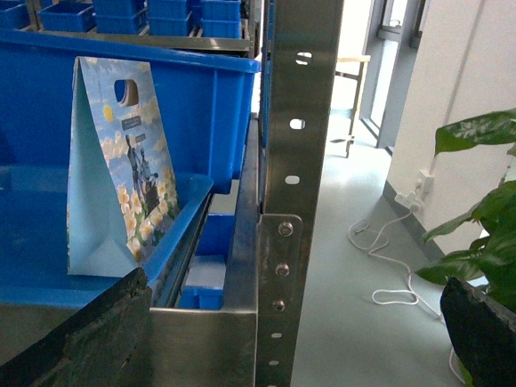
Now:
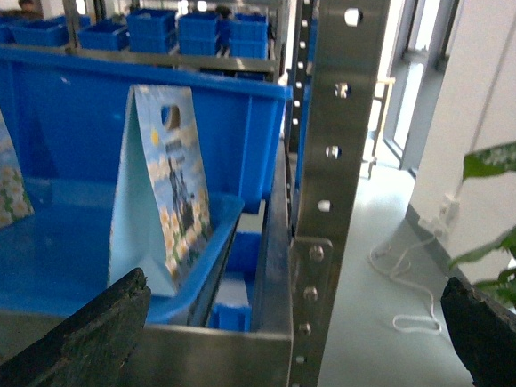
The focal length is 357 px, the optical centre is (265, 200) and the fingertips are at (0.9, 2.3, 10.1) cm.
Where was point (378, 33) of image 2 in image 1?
[337, 1]
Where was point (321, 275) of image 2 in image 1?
[292, 251]
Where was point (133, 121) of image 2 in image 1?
[80, 95]
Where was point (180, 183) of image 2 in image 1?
[141, 162]
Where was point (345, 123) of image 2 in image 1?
[308, 93]
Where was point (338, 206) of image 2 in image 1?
[306, 181]
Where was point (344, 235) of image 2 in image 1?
[313, 210]
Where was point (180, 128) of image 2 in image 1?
[139, 104]
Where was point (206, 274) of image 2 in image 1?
[171, 253]
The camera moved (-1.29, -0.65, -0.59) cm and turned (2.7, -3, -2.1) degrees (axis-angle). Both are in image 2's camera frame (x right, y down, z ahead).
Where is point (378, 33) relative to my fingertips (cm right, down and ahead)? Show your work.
Match in image 1: (337, 1)
Lens distortion: small
With the camera's turn undone = (337, 1) rotated by (-2.7, 3, 2.1) degrees = (362, 23)
Shift in x = 362 − 378 = -16 px
Pixels from centre = 362 − 265 = 97 px
Depth = (focal length × move right − pixels from centre × move ahead) / shift = (357 × (-1.29) − 97 × (-0.59)) / (-16) = (-460.53 − (-57.23)) / (-16) = -403.3 / (-16) = 25.2 cm
Right of the camera = (x − centre x) × depth / focal length = (378 − 265) × 25.2 / 357 = 8.0 cm
Down from the camera = (y − centre y) × depth / focal length = (33 − 200) × 25.2 / 357 = -11.8 cm
Offset = (right, down, depth) − fingertips = (8.0, -11.8, 25.2) − (0.9, 2.3, 10.1) = (7.1, -14.1, 15.1) cm
Between the fingers? no
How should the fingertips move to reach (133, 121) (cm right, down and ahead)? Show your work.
Match in image 1: (80, 95)
Lens distortion: small
With the camera's turn undone = (80, 95) rotated by (-2.7, 3, 2.1) degrees = (109, 109)
Shift in x = 109 − 133 = -24 px
Pixels from centre = 109 − 265 = -156 px
Depth = (focal length × move right − pixels from centre × move ahead) / shift = (357 × (-1.29) − (-156) × (-0.59)) / (-24) = (-460.53 − 92.04) / (-24) = -552.57 / (-24) = 23.0 cm
Right of the camera = (x − centre x) × depth / focal length = (133 − 265) × 23.0 / 357 = -8.5 cm
Down from the camera = (y − centre y) × depth / focal length = (121 − 200) × 23.0 / 357 = -5.1 cm
Offset = (right, down, depth) − fingertips = (-8.5, -5.1, 23.0) − (0.9, 2.3, 10.1) = (-9.4, -7.4, 12.9) cm
Between the fingers? no
